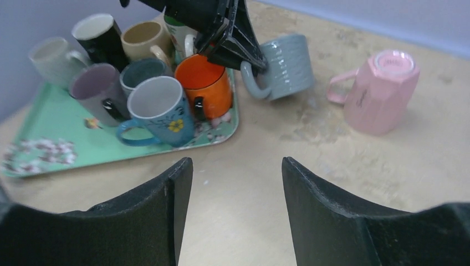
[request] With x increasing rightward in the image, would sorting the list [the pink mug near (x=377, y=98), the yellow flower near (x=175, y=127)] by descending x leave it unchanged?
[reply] yes
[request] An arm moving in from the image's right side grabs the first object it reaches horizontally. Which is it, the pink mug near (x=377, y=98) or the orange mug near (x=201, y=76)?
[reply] the pink mug
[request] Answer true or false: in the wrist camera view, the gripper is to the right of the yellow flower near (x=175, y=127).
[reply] true
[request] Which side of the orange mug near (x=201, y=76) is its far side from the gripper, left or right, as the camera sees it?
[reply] left
